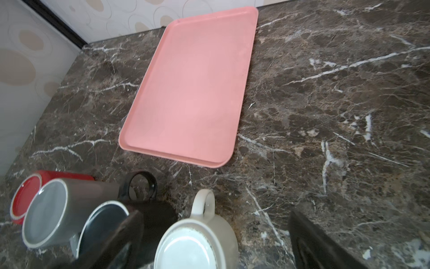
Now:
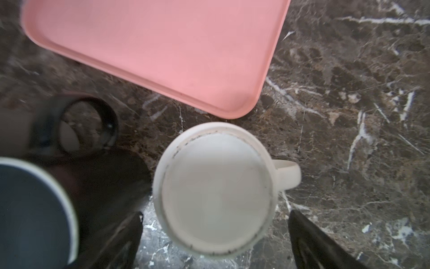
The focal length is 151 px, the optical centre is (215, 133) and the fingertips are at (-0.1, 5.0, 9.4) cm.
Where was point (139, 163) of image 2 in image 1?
[167, 207]
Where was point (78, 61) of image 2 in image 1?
[139, 152]
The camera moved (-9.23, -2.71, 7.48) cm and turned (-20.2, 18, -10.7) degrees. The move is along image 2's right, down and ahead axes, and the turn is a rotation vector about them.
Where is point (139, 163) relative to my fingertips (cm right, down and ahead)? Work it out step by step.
In image 1: (167, 207)
Lens distortion: small
With the camera's turn undone = (167, 207) rotated by (20.2, -18, 10.7) degrees = (105, 140)
Parallax in x = 105 - 139 = -34 px
Pixels from centre = 105 - 215 = -110 px
Depth = (focal length * move right - pixels from centre * move ahead) / parallax = (151 * (-9.23) - (-110) * 7.48) / (-34) = (-1393.73 - (-822.8)) / (-34) = -570.93 / (-34) = 16.8 cm
Right of the camera = (x - centre x) * depth / focal length = (139 - 215) * 16.8 / 151 = -8.5 cm
Down from the camera = (y - centre y) * depth / focal length = (163 - 133) * 16.8 / 151 = 3.3 cm
Offset = (right, down, depth) - fingertips = (-8.5, 3.3, 16.8) - (-0.1, 5.0, 9.4) = (-8.4, -1.7, 7.4) cm
Would the fingertips close on that exact spot? no
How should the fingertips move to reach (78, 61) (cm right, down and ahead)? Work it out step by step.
In image 1: (139, 152)
Lens distortion: small
With the camera's turn undone = (139, 152) rotated by (20.2, -18, 10.7) degrees = (63, 71)
Parallax in x = 63 - 78 = -15 px
Pixels from centre = 63 - 215 = -152 px
Depth = (focal length * move right - pixels from centre * move ahead) / parallax = (151 * (-9.23) - (-152) * 7.48) / (-15) = (-1393.73 - (-1136.96)) / (-15) = -256.77 / (-15) = 17.1 cm
Right of the camera: about -15.6 cm
Down from the camera: about -7.7 cm
Offset = (right, down, depth) - fingertips = (-15.6, -7.7, 17.1) - (-0.1, 5.0, 9.4) = (-15.5, -12.7, 7.7) cm
Would the fingertips close on that exact spot? no
